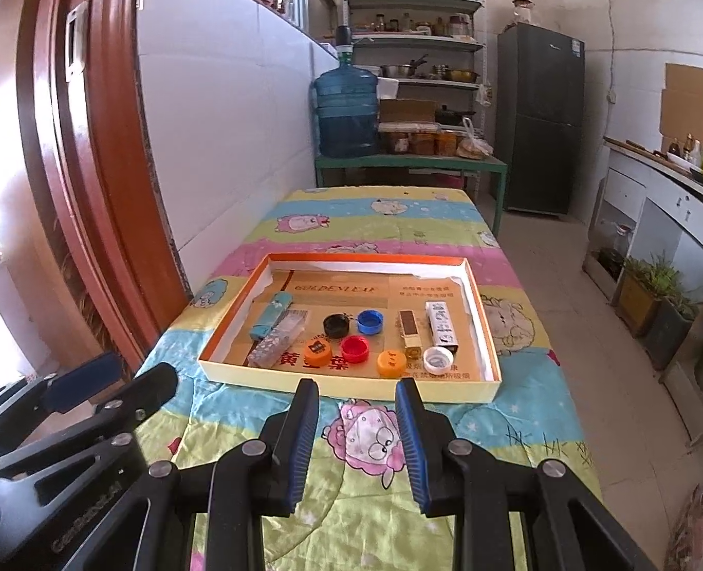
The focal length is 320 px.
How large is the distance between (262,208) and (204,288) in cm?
33.1

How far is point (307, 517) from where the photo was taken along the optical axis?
7.53 inches

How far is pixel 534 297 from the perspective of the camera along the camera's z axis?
1.262 m

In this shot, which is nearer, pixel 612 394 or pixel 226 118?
pixel 226 118

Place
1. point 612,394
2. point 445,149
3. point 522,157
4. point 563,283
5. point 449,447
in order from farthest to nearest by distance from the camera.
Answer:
point 522,157 > point 563,283 > point 445,149 > point 612,394 > point 449,447

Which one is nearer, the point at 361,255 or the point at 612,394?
the point at 361,255

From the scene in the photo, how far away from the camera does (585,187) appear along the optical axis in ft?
6.101

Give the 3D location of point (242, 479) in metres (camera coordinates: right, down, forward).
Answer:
(-0.027, 0.046, 0.062)

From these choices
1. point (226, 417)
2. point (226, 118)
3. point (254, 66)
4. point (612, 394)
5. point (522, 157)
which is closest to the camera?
point (226, 417)

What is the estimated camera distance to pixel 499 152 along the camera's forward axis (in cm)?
206.4

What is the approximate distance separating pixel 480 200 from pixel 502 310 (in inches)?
87.32

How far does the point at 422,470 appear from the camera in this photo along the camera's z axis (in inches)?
2.74

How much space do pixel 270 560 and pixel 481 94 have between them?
2485 mm

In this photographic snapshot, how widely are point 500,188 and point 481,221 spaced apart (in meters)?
0.733

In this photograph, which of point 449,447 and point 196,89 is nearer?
point 449,447

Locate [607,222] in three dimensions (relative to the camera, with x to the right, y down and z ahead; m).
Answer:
(1.320, -0.356, 1.213)

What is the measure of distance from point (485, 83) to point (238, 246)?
85.66 inches

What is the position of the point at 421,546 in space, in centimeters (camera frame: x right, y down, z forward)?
(5.0, 18.8, 16.6)

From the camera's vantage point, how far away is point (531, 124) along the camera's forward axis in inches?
68.58

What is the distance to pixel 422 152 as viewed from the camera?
49.51 inches

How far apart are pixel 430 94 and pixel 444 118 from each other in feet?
0.858

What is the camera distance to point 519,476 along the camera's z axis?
6.4cm

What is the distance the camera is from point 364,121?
1.203 metres
